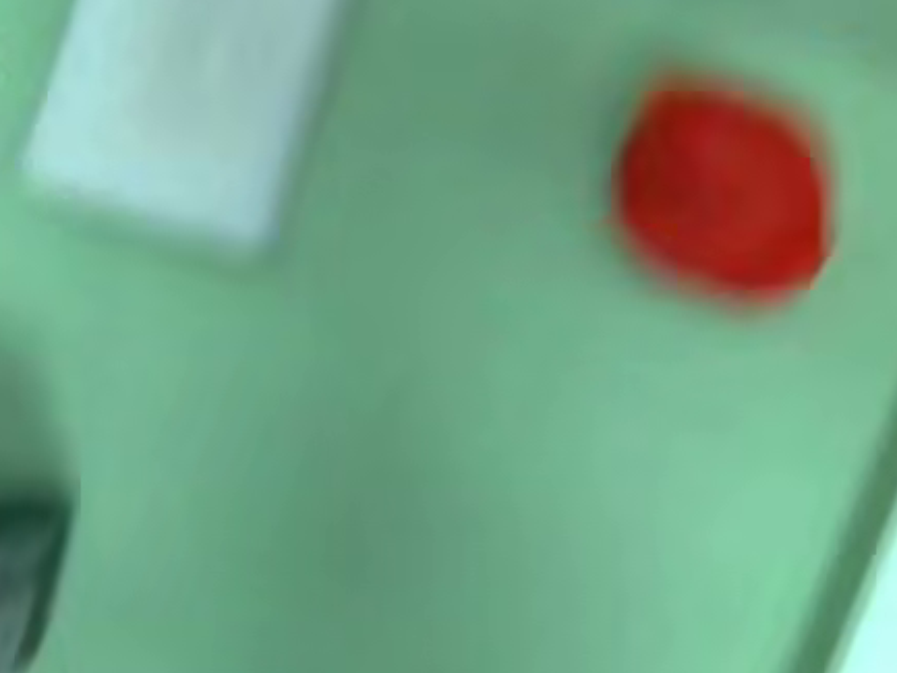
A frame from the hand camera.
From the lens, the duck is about 11.0 inches away.
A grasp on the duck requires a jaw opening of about 1.9 inches.
